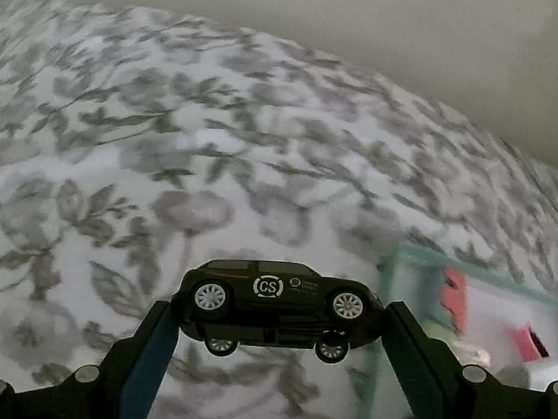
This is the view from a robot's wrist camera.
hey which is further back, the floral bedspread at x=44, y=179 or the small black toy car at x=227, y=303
The floral bedspread.

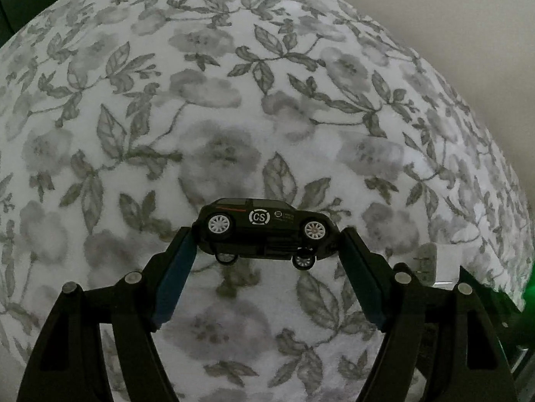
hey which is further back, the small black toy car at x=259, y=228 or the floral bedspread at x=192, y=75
The floral bedspread.

